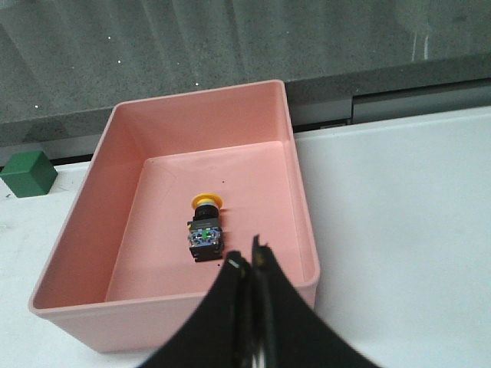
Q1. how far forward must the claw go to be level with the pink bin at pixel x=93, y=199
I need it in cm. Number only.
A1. 29.0

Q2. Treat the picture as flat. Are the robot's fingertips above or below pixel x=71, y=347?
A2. Above.

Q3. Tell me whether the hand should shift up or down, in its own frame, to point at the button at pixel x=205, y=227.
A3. down

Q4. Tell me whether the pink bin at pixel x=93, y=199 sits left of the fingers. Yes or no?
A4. Yes.

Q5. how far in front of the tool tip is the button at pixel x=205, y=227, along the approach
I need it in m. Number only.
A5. 0.285

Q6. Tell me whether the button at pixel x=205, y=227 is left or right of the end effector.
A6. left

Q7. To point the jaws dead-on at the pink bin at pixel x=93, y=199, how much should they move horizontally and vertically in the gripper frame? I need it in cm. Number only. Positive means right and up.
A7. -17.3, -10.4

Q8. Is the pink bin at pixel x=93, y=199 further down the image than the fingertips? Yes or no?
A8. No.

